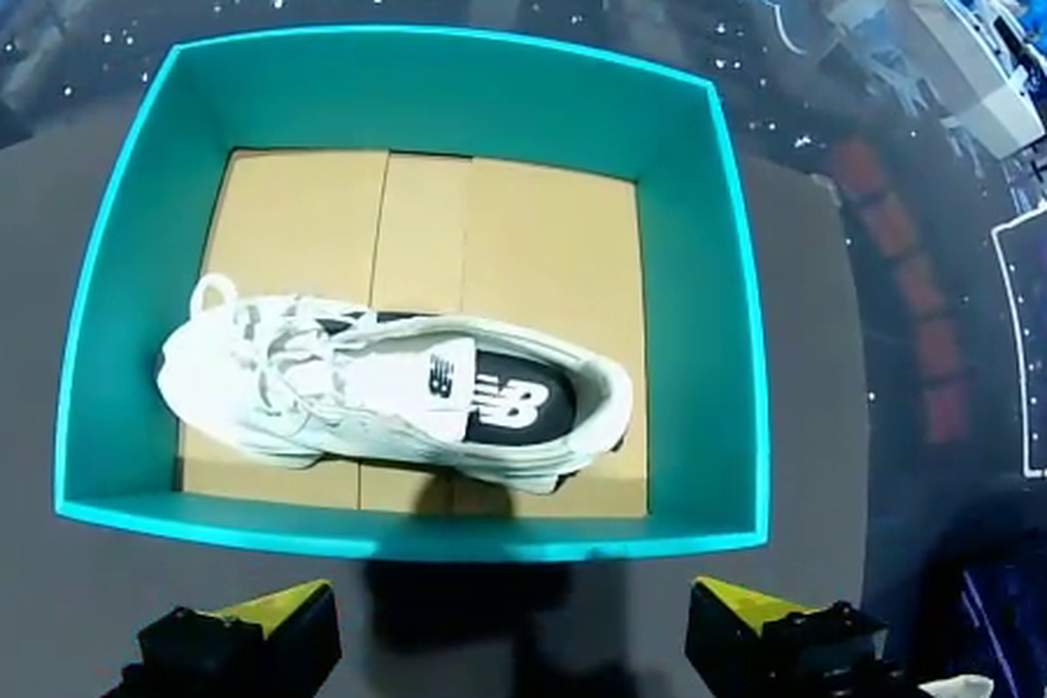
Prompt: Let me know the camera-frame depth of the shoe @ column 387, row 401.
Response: 24.3 cm

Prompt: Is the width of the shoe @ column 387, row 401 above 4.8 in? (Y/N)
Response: N

